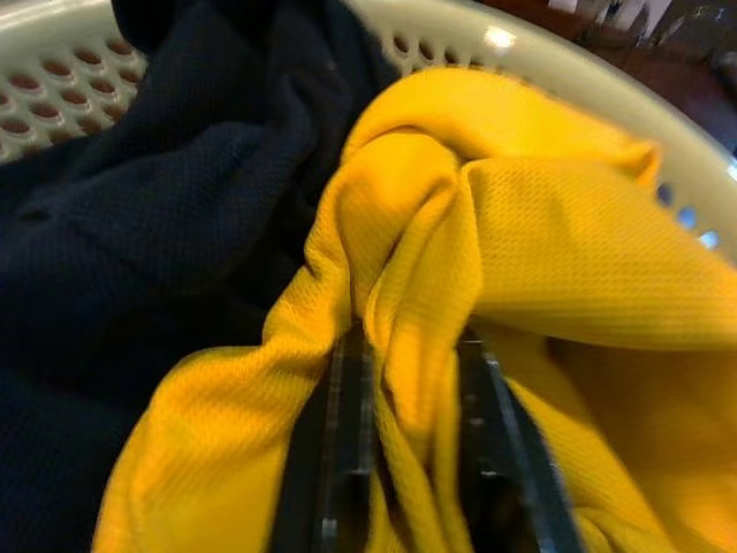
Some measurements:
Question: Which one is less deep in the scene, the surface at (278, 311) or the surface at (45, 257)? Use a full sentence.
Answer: Between the surface at (278, 311) and the surface at (45, 257), the one that comes first in depth is the surface at (45, 257).

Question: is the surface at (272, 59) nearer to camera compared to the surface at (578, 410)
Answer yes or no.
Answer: no

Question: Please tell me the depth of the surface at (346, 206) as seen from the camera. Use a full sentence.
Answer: By my estimate, the surface at (346, 206) is 0.10m from the camera.

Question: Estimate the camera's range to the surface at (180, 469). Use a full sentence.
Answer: The surface at (180, 469) is at a depth of 0.08m.

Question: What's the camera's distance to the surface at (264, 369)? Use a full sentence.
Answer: Seen from the camera, the surface at (264, 369) lies at a depth of 0.09m.

